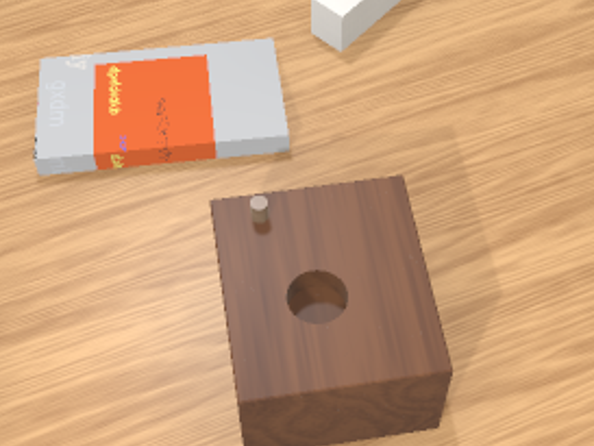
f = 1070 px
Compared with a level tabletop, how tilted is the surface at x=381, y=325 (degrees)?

0 degrees.

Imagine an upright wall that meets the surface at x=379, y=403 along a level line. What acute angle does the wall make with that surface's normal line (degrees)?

90 degrees.

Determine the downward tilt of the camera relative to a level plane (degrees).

56 degrees.

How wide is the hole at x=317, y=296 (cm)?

1.9 centimetres.

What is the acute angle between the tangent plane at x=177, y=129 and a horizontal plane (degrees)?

9 degrees.

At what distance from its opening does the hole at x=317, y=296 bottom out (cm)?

1.0 centimetres.

